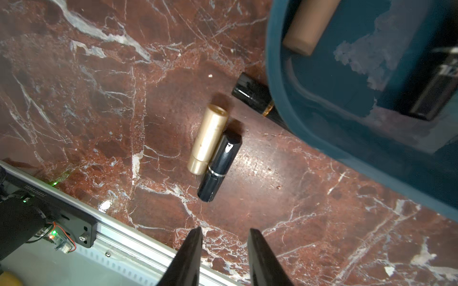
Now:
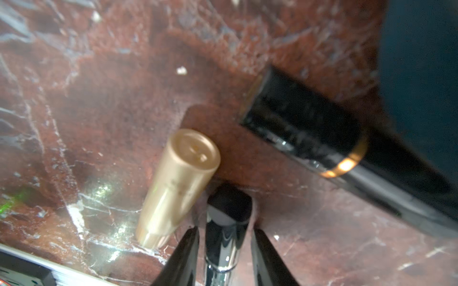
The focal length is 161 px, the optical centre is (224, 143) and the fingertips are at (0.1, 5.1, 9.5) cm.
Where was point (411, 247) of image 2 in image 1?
[328, 174]
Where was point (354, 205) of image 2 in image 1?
[292, 144]
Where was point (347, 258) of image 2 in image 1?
[297, 186]
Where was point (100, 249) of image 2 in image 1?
[142, 193]
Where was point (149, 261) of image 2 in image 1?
[175, 203]
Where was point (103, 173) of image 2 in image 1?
[162, 130]
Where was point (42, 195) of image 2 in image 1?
[120, 147]
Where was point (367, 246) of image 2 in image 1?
[305, 175]
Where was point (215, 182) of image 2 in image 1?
[225, 128]
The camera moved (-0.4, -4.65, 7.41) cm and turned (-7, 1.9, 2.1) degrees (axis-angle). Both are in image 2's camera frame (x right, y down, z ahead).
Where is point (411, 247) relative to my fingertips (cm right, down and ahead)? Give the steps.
Match in image 1: (328, 174)
Lens distortion: small
Corrected for the turn = (328, 174) rotated by (7, -1.9, -2.1) degrees = (320, 150)
Shift in y = 150 - 247 = -97 px
Pixels from centre = 150 - 143 = 7 px
Depth = (focal length × move down - pixels from centre × move ahead) / shift = (161 × (-4.65) - 7 × 7.41) / (-97) = (-748.65 - 51.87) / (-97) = -800.52 / (-97) = 8.3 cm
Right of the camera ≈ 9.6 cm
Down from the camera ≈ 5.0 cm
Offset = (right, down, depth) - fingertips = (9.6, 5.0, 8.3) - (0.1, 5.1, 9.5) = (9.5, -0.1, -1.2) cm
Would the fingertips close on that exact spot? no
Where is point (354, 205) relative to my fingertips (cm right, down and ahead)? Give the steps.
Match in image 1: (292, 144)
Lens distortion: small
Corrected for the turn = (292, 144) rotated by (7, -1.9, -2.1) degrees = (286, 122)
Shift in y = 122 - 205 = -83 px
Pixels from centre = 122 - 143 = -21 px
Depth = (focal length × move down - pixels from centre × move ahead) / shift = (161 × (-4.65) - (-21) × 7.41) / (-83) = (-748.65 - (-155.61)) / (-83) = -593.04 / (-83) = 7.1 cm
Right of the camera ≈ 5.8 cm
Down from the camera ≈ 2.6 cm
Offset = (right, down, depth) - fingertips = (5.8, 2.6, 7.1) - (0.1, 5.1, 9.5) = (5.7, -2.5, -2.4) cm
Would the fingertips close on that exact spot? no
